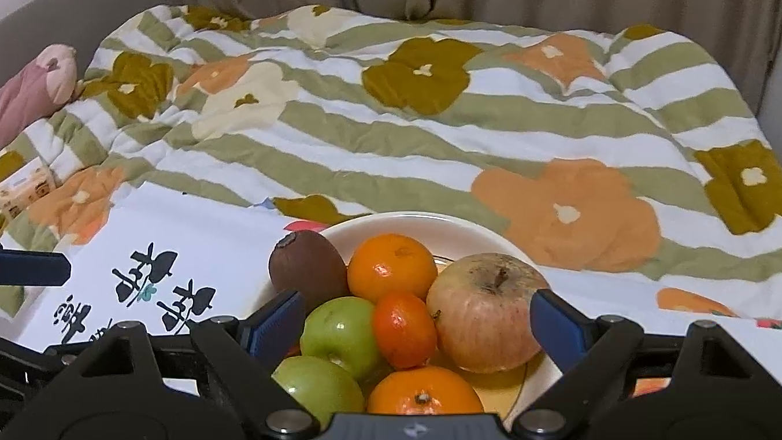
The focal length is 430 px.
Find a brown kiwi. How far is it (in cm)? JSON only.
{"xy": [307, 269], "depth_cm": 26.3}
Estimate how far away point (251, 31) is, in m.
1.344
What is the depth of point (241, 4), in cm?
141.3
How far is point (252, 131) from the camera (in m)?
0.817
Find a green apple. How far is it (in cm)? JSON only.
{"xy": [344, 336], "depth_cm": 22.3}
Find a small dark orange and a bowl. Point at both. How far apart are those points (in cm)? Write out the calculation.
Small dark orange: at (406, 321), depth ≈ 21.0 cm
Bowl: at (407, 223), depth ≈ 31.8 cm
Gap across the image ≈ 4.3 cm
Depth gap = 31.8 − 21.0 = 10.8 cm
Distance = √(gap across the image² + depth gap²) = √(4.3² + 10.8²) = 11.6 cm
